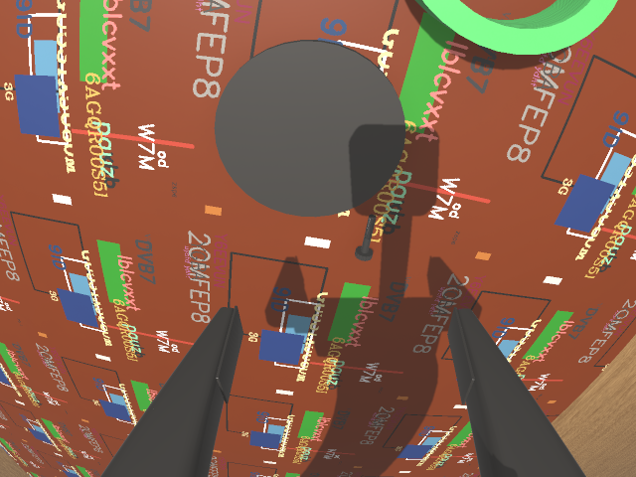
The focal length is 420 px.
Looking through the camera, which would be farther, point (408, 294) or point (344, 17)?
point (408, 294)

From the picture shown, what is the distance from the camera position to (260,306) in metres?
0.26

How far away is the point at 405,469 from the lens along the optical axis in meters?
0.42

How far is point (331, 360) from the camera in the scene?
0.950 feet

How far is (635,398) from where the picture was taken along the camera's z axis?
1.62 metres

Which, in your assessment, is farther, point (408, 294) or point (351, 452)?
point (351, 452)

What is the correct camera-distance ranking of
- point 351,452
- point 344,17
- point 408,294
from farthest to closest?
1. point 351,452
2. point 408,294
3. point 344,17

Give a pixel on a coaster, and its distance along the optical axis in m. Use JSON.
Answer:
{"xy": [310, 128], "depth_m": 0.184}

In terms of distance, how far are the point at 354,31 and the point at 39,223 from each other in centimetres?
21.6

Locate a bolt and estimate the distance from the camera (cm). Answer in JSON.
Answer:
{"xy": [365, 248], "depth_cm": 22.0}

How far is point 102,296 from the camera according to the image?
261 mm

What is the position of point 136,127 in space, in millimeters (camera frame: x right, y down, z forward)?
(-89, -54, 189)

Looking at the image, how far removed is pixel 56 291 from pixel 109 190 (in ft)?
0.36

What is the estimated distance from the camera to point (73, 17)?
6.06 inches

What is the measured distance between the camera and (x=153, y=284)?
252mm

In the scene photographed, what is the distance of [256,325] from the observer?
0.884ft

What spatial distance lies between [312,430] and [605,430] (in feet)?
7.83

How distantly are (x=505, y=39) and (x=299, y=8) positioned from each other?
83mm

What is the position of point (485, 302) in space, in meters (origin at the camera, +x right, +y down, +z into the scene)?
(0.107, 0.041, 0.251)
